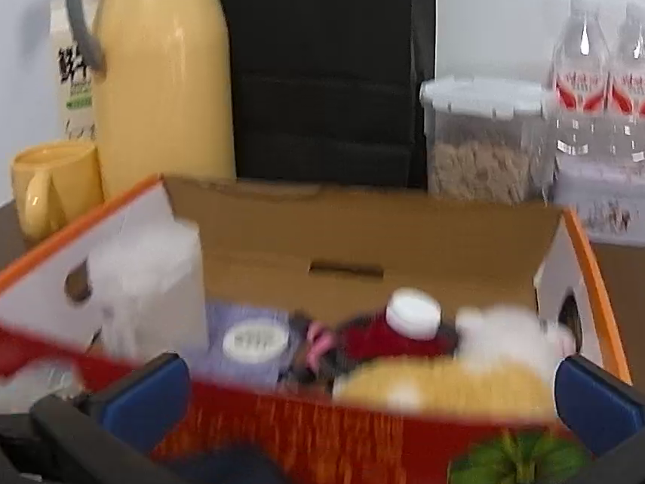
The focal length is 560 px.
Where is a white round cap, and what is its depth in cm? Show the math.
Location: (413, 313)
Edge pixels: (387, 307), (440, 320)
Size in pixels = sqrt((440 - 387)^2 + (320 - 307)^2) = 55 px
Physical size ≈ 3.0 cm
Depth = focal length * physical size / size in pixels = 560 * 3.0 / 55 = 30.5 cm
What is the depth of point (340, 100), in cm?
55.4
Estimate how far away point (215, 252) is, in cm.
45.9
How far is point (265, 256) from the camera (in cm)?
45.3
